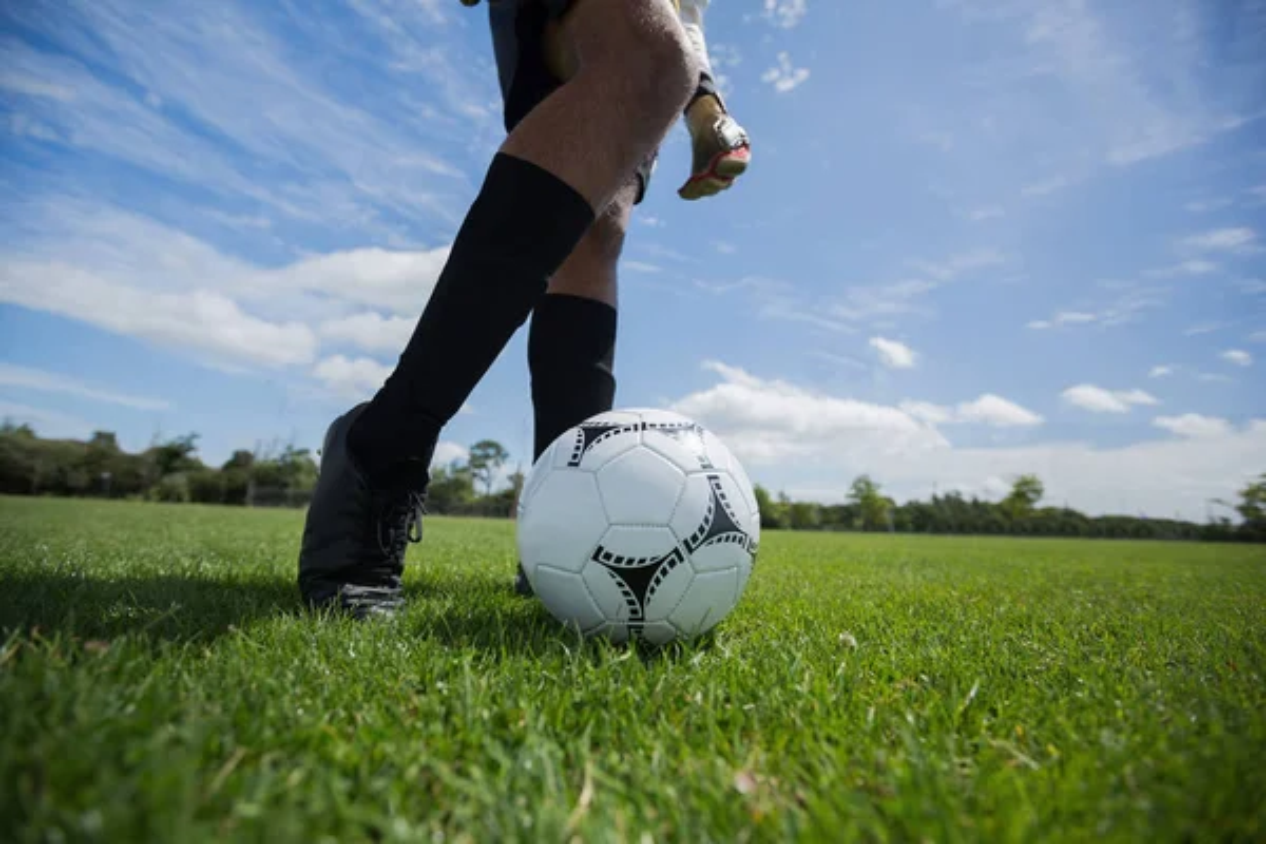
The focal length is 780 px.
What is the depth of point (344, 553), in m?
0.784
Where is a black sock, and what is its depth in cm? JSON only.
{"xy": [471, 315], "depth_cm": 72.0}
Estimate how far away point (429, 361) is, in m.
0.731
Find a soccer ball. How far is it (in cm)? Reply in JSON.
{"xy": [638, 528], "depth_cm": 71.0}
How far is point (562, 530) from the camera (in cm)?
72.8
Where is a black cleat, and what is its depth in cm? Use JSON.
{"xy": [357, 532], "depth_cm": 79.0}
